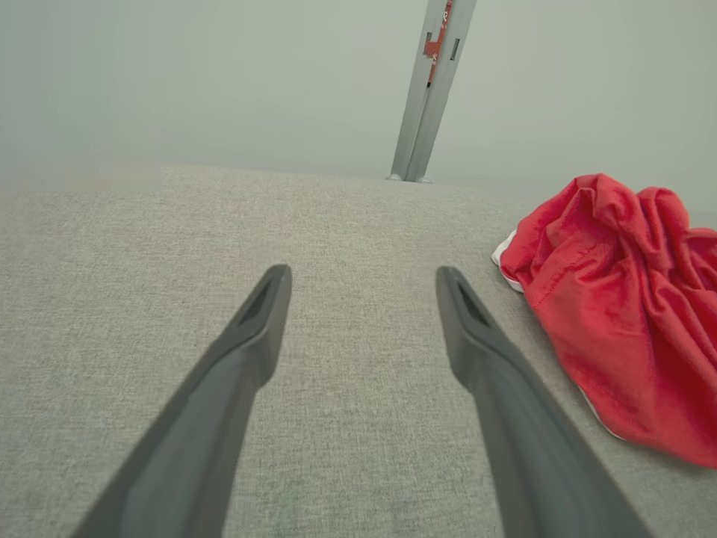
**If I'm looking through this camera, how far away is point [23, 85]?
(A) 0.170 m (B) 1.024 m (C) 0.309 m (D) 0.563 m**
D

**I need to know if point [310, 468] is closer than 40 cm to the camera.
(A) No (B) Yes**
B

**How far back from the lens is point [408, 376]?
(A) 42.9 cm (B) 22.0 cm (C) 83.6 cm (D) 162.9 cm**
B

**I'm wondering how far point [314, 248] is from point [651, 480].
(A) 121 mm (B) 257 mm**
B

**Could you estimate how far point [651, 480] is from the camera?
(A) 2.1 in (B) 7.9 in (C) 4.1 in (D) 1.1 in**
B

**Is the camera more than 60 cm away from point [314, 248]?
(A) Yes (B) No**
B

